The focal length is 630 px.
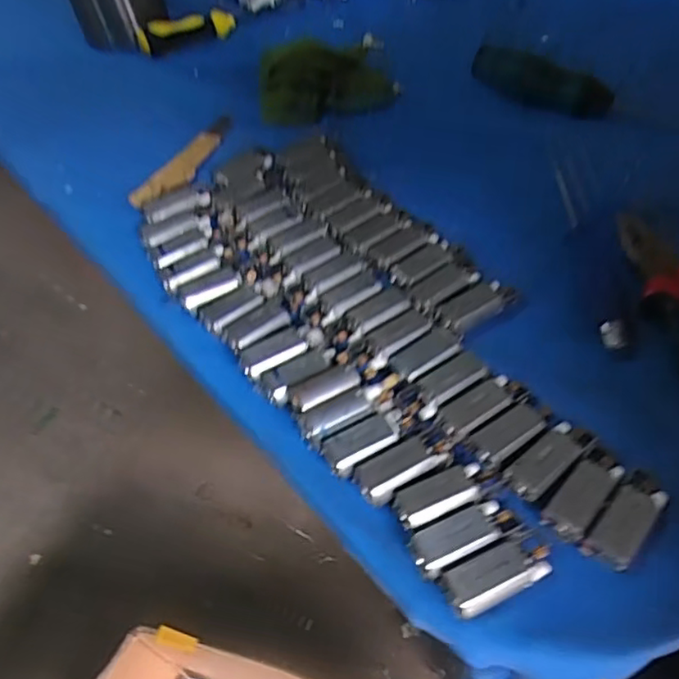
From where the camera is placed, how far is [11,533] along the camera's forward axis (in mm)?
990

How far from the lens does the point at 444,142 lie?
1.514ft

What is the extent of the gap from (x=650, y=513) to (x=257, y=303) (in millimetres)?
226

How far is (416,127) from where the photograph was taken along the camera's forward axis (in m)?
0.472

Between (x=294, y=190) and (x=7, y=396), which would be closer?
(x=294, y=190)

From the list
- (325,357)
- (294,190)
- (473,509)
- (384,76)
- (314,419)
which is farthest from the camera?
(384,76)

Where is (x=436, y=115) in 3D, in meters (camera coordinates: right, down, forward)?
(0.075, -0.168, 0.480)

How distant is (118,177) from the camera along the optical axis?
46.8 cm

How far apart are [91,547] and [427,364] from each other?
82.4 centimetres

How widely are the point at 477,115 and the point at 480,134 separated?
0.083 ft

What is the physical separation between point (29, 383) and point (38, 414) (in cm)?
7.5

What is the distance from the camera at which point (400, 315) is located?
340 mm

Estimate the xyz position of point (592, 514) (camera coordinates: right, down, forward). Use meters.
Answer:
(0.108, 0.074, 0.252)

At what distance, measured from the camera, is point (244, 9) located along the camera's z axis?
62.0 centimetres

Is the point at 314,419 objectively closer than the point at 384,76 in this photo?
Yes

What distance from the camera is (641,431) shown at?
28.4 cm

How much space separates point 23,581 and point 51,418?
28.7 centimetres

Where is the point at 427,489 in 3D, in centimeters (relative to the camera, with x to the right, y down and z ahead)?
(3.9, 6.6, 27.0)

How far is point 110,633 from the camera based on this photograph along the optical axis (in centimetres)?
80.9

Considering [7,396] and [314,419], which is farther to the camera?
[7,396]

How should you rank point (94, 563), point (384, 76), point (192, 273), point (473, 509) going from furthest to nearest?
point (94, 563)
point (384, 76)
point (192, 273)
point (473, 509)

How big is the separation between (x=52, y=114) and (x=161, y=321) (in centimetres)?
26.3

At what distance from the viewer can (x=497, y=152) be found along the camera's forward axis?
0.448 metres
